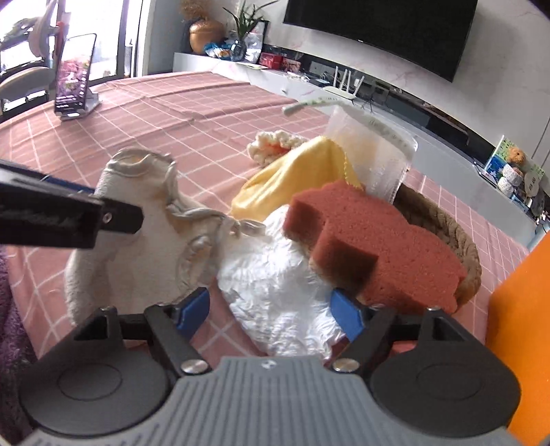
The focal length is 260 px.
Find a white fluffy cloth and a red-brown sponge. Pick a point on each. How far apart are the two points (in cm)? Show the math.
White fluffy cloth: at (275, 274), depth ≈ 14.5 cm
Red-brown sponge: at (371, 247), depth ≈ 12.9 cm
Difference across the image ≈ 5.3 cm
Depth difference = 14.5 - 12.9 = 1.6 cm
Total distance = √(difference across the image² + depth difference²) = √(5.3² + 1.6²) = 5.5 cm
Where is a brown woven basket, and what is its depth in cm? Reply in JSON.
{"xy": [443, 219], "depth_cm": 23.0}
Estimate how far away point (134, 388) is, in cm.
4.8
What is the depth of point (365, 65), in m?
1.312
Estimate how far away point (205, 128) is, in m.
0.354
